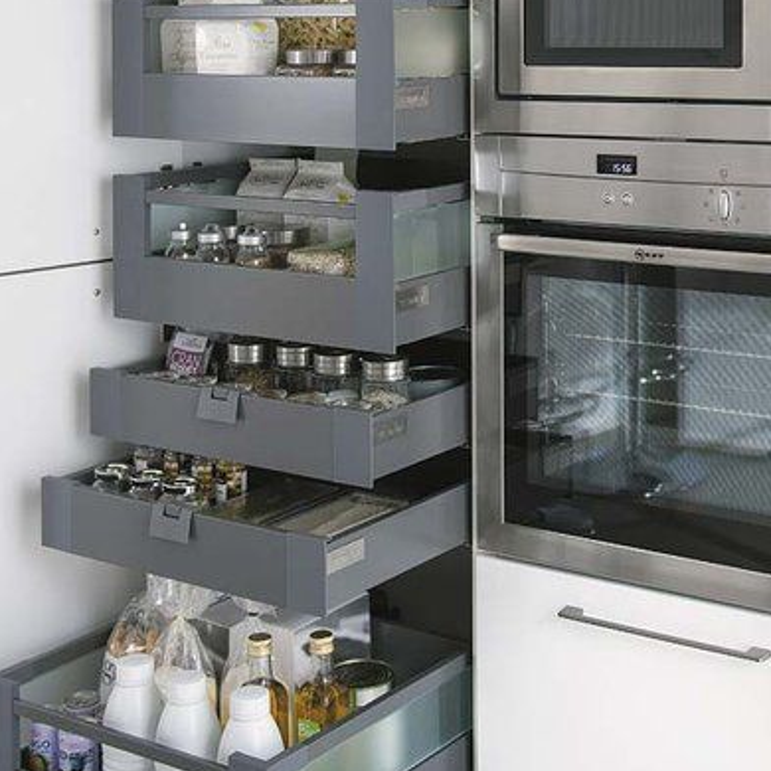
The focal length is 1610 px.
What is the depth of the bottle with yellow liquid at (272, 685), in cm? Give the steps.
Edge pixels: (251, 633), (287, 747)
Actual span ≈ 16.4 cm
Span in pixels = √((287 - 251)² + (747 - 633)²) = 120 px
Depth = focal length × actual span / span in pixels = 1610 × 16.4 / 120 = 220.0 cm
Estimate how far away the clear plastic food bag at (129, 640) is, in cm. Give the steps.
Edge pixels: (154, 582), (102, 705)
Actual span ≈ 19.4 cm
Span in pixels = √((154 - 102)² + (705 - 582)²) = 134 px
Depth = focal length × actual span / span in pixels = 1610 × 19.4 / 134 = 233.1 cm
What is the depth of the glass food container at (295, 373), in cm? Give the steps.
Edge pixels: (292, 343), (292, 396)
Actual span ≈ 7.8 cm
Span in pixels = 396 - 343 = 53 px
Depth = focal length × actual span / span in pixels = 1610 × 7.8 / 53 = 236.9 cm
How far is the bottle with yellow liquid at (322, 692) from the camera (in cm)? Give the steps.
Edge pixels: (321, 628), (321, 734)
Actual span ≈ 14.7 cm
Span in pixels = 734 - 628 = 106 px
Depth = focal length × actual span / span in pixels = 1610 × 14.7 / 106 = 223.3 cm
